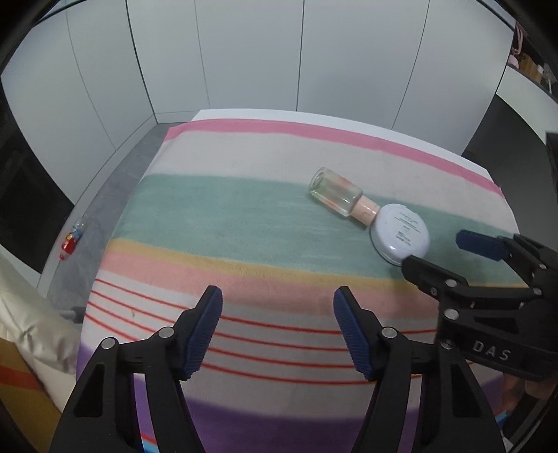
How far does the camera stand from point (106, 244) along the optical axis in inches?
26.26

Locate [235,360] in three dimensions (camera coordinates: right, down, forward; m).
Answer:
(-0.027, 0.082, 0.122)

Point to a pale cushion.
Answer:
[31, 324]

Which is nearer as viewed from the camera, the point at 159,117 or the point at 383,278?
the point at 383,278

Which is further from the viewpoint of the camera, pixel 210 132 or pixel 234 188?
pixel 210 132

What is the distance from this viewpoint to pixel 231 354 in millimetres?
124

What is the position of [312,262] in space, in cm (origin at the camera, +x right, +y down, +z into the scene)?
(2.6, 2.0, 15.9)

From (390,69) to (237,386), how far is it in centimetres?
103.0

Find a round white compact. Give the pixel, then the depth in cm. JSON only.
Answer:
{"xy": [400, 232], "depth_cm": 15.3}

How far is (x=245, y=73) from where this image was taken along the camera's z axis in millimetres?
772

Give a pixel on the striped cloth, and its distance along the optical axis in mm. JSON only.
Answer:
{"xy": [244, 215], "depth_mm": 178}

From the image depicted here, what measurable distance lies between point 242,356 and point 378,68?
3.272 ft

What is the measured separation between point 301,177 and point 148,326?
7.36 inches

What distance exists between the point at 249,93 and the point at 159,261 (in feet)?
3.288

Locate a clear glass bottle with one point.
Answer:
[336,190]

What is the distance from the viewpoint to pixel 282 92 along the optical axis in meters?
0.835

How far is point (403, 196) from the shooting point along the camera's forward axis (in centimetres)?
19.6

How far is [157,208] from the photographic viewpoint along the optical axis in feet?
0.594

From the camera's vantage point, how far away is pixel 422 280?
0.111 meters

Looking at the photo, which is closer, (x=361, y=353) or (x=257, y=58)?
(x=361, y=353)

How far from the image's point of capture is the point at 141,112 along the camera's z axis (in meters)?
0.920
